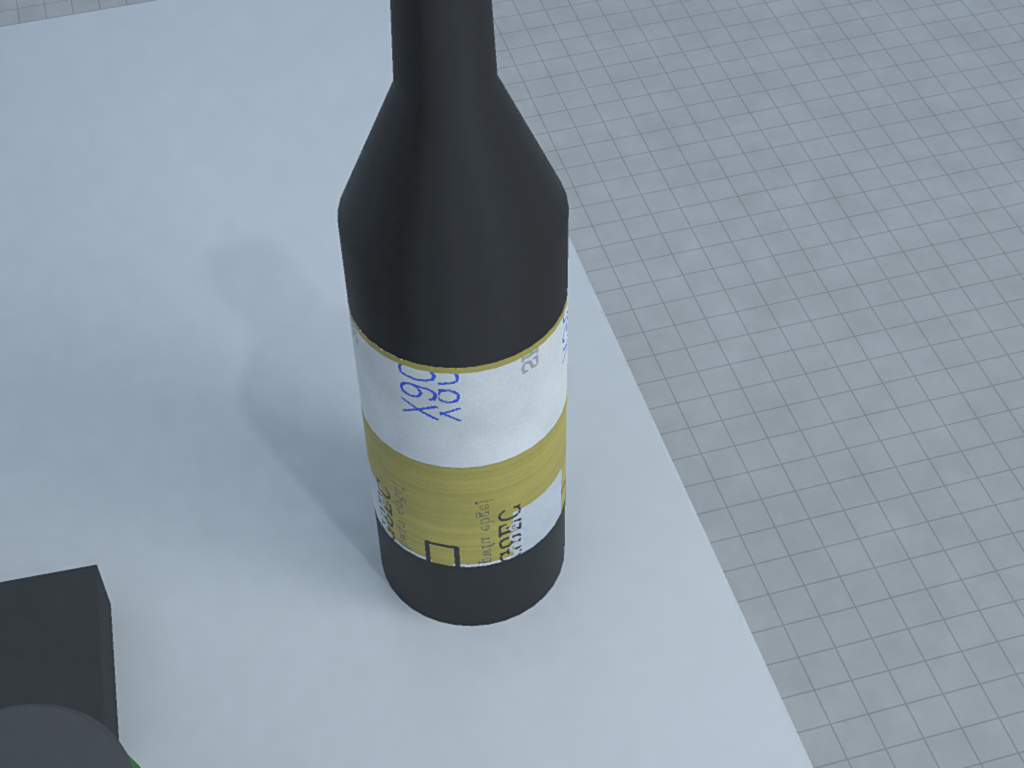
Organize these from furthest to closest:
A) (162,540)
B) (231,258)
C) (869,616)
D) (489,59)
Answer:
(869,616), (231,258), (162,540), (489,59)

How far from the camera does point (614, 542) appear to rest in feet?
2.169

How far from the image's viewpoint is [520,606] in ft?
2.078

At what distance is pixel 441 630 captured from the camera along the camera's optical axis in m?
0.633

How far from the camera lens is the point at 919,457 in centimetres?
160.0

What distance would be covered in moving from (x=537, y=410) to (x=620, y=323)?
3.893 feet

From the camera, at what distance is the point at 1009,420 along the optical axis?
64.23 inches

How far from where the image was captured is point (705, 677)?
24.26 inches

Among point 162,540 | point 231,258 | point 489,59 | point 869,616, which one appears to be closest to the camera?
point 489,59

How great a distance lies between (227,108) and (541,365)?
15.29 inches

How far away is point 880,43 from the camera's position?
81.65 inches

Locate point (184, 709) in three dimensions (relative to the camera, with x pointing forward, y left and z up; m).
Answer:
(0.611, 0.125, -0.125)

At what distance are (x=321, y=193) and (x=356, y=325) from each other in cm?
29.0

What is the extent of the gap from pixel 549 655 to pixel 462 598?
0.135ft

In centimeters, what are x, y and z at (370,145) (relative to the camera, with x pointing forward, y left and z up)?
(49.7, 4.4, 7.4)

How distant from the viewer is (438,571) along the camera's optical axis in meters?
0.610

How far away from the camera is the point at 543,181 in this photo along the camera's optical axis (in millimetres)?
505

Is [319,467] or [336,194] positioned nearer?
[319,467]

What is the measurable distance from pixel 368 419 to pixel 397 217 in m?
0.105

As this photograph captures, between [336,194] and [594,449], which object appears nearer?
[594,449]

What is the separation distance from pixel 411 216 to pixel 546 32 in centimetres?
166.7

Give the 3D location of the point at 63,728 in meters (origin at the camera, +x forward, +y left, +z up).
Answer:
(0.433, 0.122, -0.094)
